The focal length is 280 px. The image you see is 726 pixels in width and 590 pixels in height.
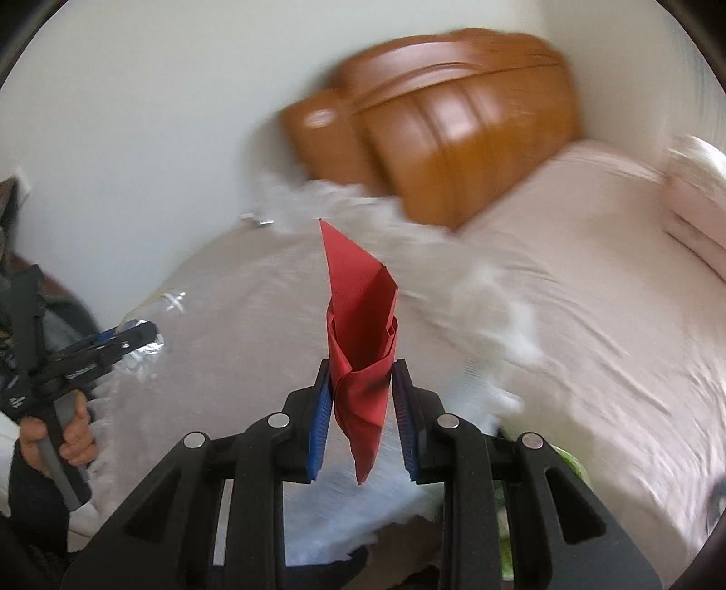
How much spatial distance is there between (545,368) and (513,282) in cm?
23.9

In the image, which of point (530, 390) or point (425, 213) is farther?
point (425, 213)

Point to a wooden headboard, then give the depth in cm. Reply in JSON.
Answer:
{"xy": [453, 127], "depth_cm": 61.0}

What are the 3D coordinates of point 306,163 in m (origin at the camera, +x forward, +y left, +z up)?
(0.558, 0.120, 0.296)

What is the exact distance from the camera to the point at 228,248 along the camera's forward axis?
550mm

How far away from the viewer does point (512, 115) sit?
676 mm

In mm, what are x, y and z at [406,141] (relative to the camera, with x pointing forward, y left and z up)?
(577, -105, 367)

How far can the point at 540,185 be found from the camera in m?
0.817

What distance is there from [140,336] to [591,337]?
0.772 meters

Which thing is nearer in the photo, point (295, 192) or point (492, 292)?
point (492, 292)

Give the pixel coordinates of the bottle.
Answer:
[142, 353]

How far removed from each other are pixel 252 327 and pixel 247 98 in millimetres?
511

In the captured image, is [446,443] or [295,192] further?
[295,192]

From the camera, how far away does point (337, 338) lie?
116mm

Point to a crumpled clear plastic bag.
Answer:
(453, 272)

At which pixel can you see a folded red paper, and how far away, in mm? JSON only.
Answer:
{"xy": [360, 327], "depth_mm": 117}

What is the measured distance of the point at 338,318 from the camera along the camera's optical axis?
0.116 m

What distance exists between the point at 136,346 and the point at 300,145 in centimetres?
50.4

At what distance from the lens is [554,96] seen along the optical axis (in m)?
0.728

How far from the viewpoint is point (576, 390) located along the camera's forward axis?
0.427 m

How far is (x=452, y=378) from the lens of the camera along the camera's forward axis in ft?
0.805
